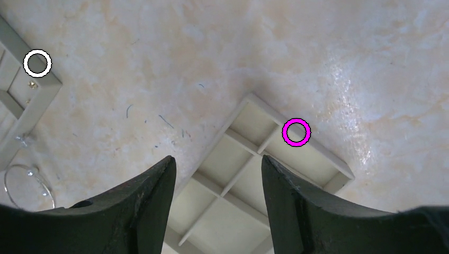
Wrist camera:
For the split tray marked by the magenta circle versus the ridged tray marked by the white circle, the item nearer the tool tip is the split tray.
